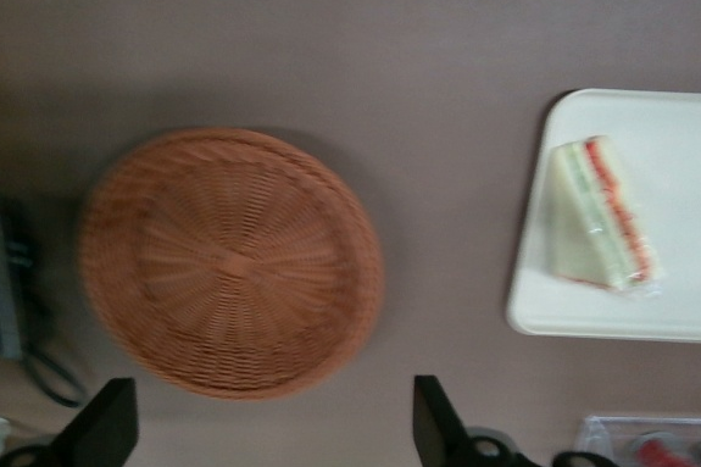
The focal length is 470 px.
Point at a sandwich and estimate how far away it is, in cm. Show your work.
Position in the image: (602, 215)
Edge pixels: (546, 235), (629, 204)
Size in the image = sqrt((629 - 546)**2 + (235 - 204)**2) = 89 px
Physical size ~ 8.7 cm
Depth = focal length * physical size / size in the image = 470 * 8.7 / 89 = 45.9 cm
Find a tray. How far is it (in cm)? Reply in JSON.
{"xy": [672, 304], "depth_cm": 51.7}
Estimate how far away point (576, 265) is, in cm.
50.1
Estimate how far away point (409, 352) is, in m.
0.549
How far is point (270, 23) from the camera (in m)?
0.426
